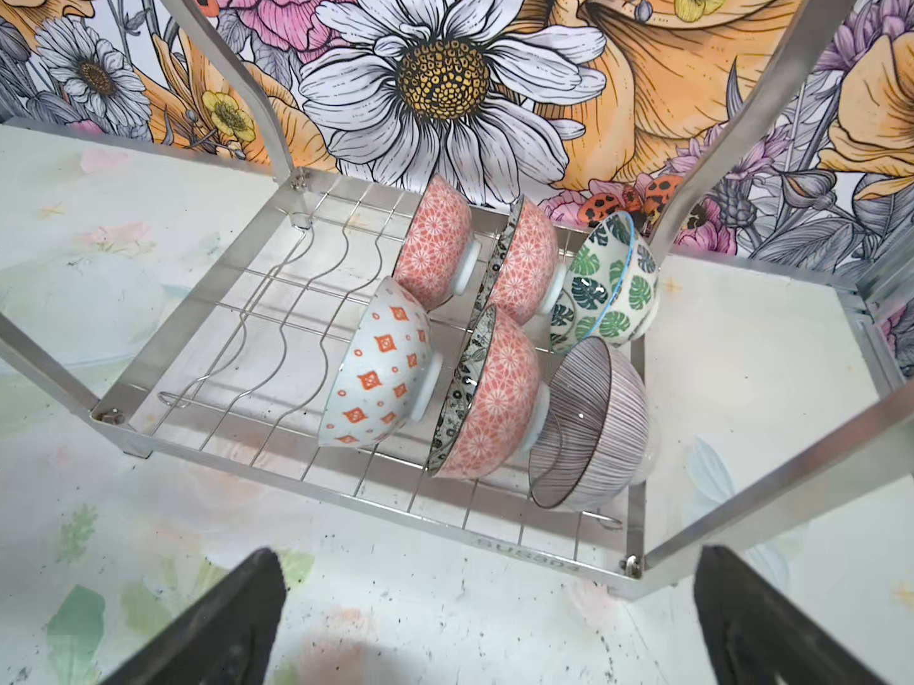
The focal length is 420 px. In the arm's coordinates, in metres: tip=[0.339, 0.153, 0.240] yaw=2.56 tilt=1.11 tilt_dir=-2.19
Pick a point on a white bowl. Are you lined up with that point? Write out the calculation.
White bowl: pixel (377, 374)
Spot straight below the gripper: (459, 637)
Offset right in the image: about -0.056 m
Offset up in the image: about 0.114 m
Image right, in the arm's axes = (cos(yaw), sin(yaw)) = (cos(2.56), sin(2.56)) = (-0.836, 0.549)
Image up, in the arm's axes = (-sin(yaw), cos(yaw)) = (-0.549, -0.836)
Move = offset right * image right + offset up * image up = -0.056 * (-0.836, 0.549) + 0.114 * (-0.549, -0.836) = (-0.016, -0.126) m
Goal = tip + move = (0.339, 0.153) + (-0.016, -0.126) = (0.323, 0.027) m
Length of the move = sqrt((-0.016)^2 + (-0.126)^2) = 0.127 m
Lined up (within 0.02 m)? 0.127 >= 0.02, so no
